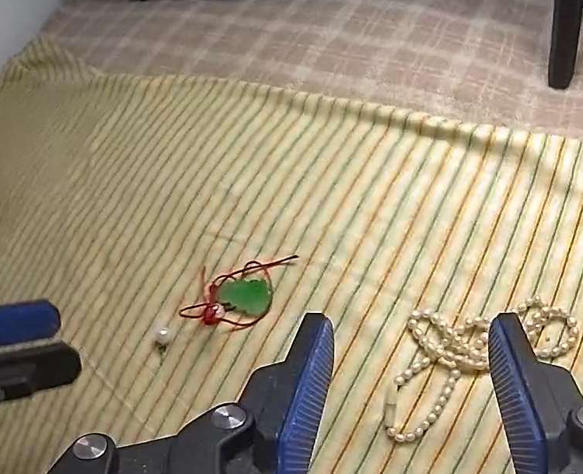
Q: Can you tell if the surface at x=216, y=382 is closer to the camera than the surface at x=346, y=36? Yes or no?
A: yes
Q: Distance from camera to the surface at x=379, y=212: does it exceed 4 inches? Yes or no?
A: yes
Q: How far away does the surface at x=270, y=272 sit from the point where this was shot?
A: Around 9.3 inches.
Q: How far is the surface at x=224, y=382 from where the picture was taken?
A: Roughly 8.6 inches.
Q: How far are the surface at x=550, y=199 and the surface at x=216, y=382 from each other?
A: I get 7.1 inches.
